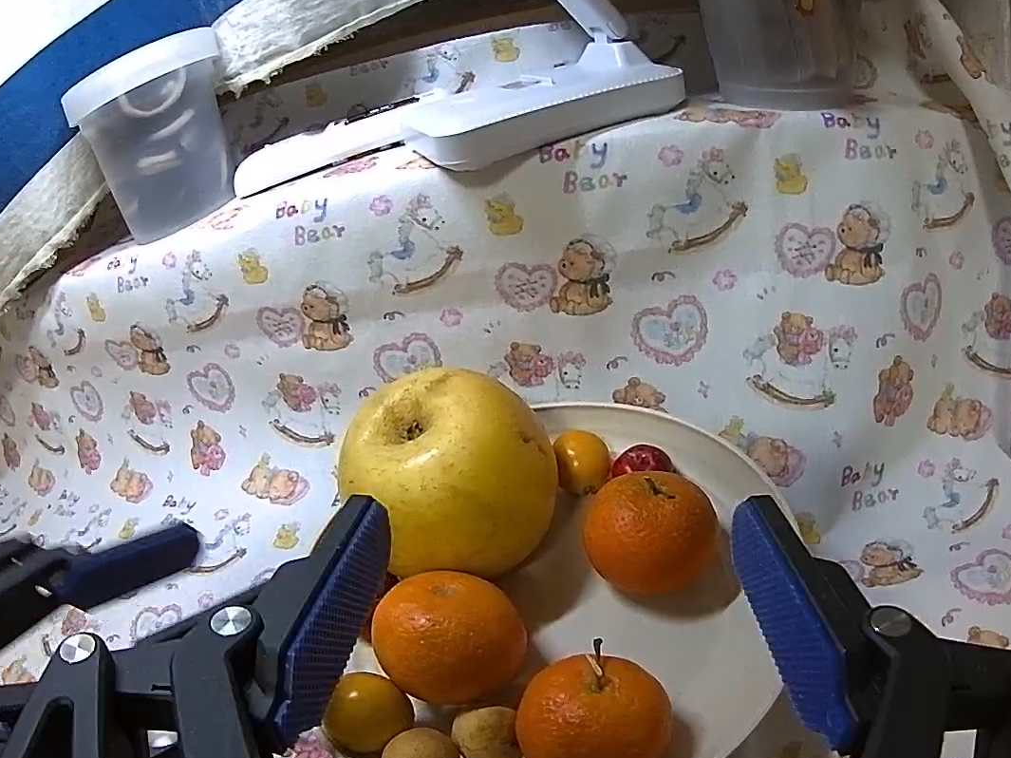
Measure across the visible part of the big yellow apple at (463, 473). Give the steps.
Actual span ≈ 8.2 cm
Edge pixels: (338, 473), (556, 473)
Span in the image = 556 − 338 = 218 px
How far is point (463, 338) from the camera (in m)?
0.283
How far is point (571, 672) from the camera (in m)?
0.150
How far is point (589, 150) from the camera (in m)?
0.243
